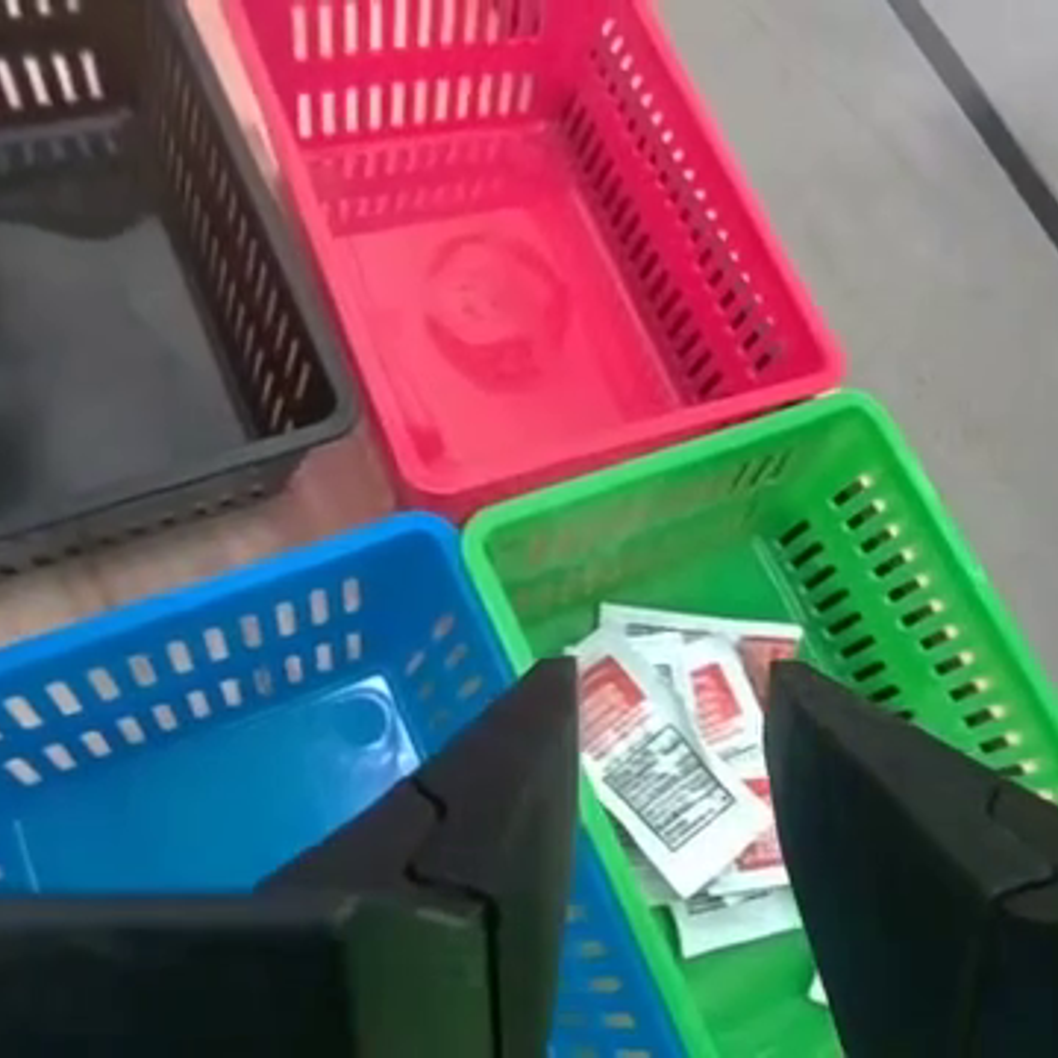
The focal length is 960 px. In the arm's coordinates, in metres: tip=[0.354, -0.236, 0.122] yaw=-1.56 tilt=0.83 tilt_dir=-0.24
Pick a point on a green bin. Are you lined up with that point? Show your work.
Green bin: at (774, 524)
Going straight down, the gripper lands at: (474, 840)
Gap right in the picture ≈ 0.078 m
Gap up in the picture ≈ 0.086 m
Picture right, in the arm's axes = (cos(yaw), sin(yaw)) = (cos(-1.56), sin(-1.56)) = (0.011, -1.000)
Picture up, in the arm's axes = (-sin(yaw), cos(yaw)) = (1.000, 0.011)
Move = gap right × picture right + gap up × picture up = 0.078 × (0.011, -1.000) + 0.086 × (1.000, 0.011) = (0.087, -0.077) m
Target = tip + move = (0.354, -0.236) + (0.087, -0.077) = (0.441, -0.313) m
Length of the move = √(0.087² + (-0.077)²) = 0.116 m
Lined up (within 0.02 m)? 0.116 ≥ 0.02, so no
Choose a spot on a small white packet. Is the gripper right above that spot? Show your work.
Small white packet: at (671, 792)
Going straight down, the gripper lands at: (474, 840)
Gap right in the picture ≈ 0.043 m
Gap up in the picture ≈ 0.011 m
Picture right, in the arm's axes = (cos(yaw), sin(yaw)) = (cos(-1.56), sin(-1.56)) = (0.011, -1.000)
Picture up, in the arm's axes = (-sin(yaw), cos(yaw)) = (1.000, 0.011)
Move = gap right × picture right + gap up × picture up = 0.043 × (0.011, -1.000) + 0.011 × (1.000, 0.011) = (0.011, -0.043) m
Target = tip + move = (0.354, -0.236) + (0.011, -0.043) = (0.365, -0.279) m
Length of the move = √(0.011² + (-0.043)²) = 0.044 m
Lined up (within 0.02 m)? 0.044 ≥ 0.02, so no
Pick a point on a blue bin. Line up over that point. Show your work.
Blue bin: at (127, 759)
Going straight down, the gripper lands at: (474, 840)
Gap right in the picture ≈ -0.078 m
Gap up in the picture ≈ 0.014 m
Picture right, in the arm's axes = (cos(yaw), sin(yaw)) = (cos(-1.56), sin(-1.56)) = (0.011, -1.000)
Picture up, in the arm's axes = (-sin(yaw), cos(yaw)) = (1.000, 0.011)
Move = gap right × picture right + gap up × picture up = -0.078 × (0.011, -1.000) + 0.014 × (1.000, 0.011) = (0.013, 0.078) m
Target = tip + move = (0.354, -0.236) + (0.013, 0.078) = (0.367, -0.158) m
Length of the move = √(0.013² + 0.078²) = 0.079 m
Lined up already (within 0.02 m)? 0.079 ≥ 0.02, so no
